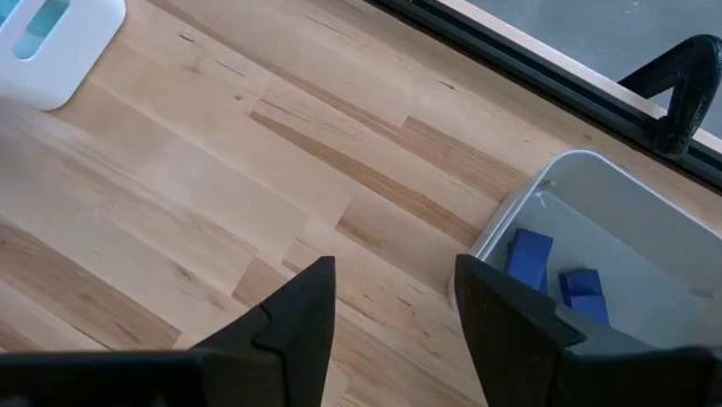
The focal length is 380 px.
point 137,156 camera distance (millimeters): 330
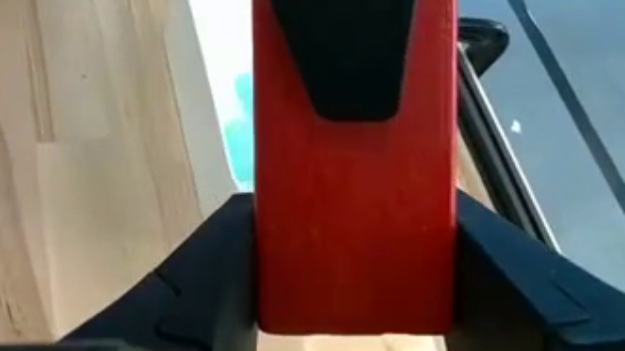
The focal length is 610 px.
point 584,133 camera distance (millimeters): 2043
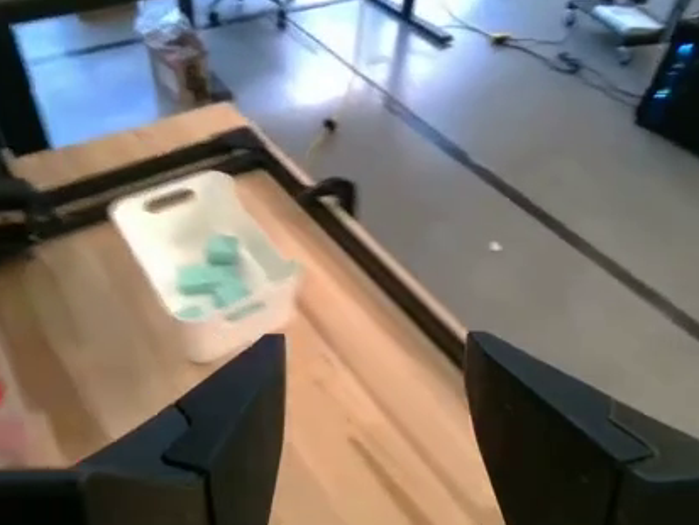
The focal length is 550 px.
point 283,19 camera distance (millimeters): 3523
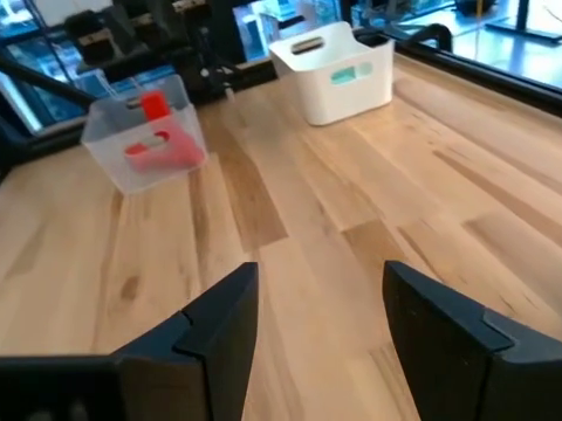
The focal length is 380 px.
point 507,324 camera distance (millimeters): 66
